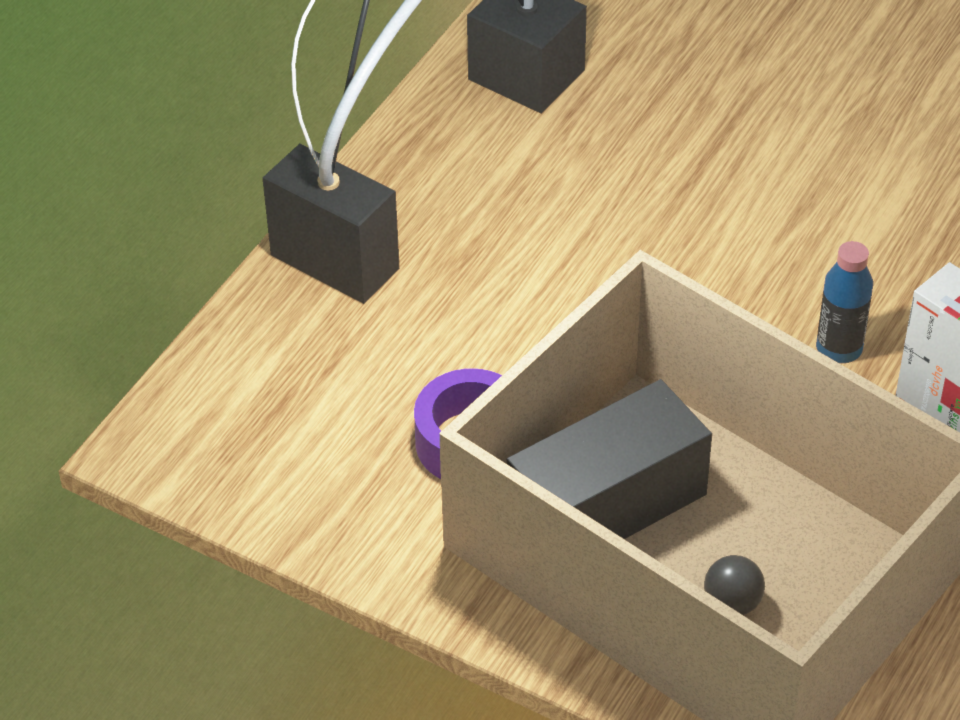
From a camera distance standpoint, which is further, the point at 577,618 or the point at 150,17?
the point at 150,17

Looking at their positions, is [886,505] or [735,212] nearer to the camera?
[886,505]

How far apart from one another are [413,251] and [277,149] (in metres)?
1.06

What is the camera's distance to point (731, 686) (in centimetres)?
213.1

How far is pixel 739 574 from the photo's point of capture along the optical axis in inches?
88.03

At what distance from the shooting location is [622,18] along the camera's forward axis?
2.84 m

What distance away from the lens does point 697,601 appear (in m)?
2.08

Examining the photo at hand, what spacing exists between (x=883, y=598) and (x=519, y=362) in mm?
401

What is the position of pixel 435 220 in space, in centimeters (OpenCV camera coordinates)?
(-4.8, -15.1, 262.6)

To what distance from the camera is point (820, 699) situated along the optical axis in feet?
6.99

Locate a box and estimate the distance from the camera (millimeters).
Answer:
(625,461), 2275 millimeters

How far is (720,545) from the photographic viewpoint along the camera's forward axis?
2327 millimetres

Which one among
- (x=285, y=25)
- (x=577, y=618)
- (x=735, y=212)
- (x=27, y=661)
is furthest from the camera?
(x=285, y=25)

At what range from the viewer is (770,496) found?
2366 mm

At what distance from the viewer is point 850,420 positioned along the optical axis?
227.9cm

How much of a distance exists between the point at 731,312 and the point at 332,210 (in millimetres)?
436

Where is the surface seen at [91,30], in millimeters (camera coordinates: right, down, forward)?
(-608, -515, 3800)

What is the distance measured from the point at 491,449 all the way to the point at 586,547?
0.579 feet
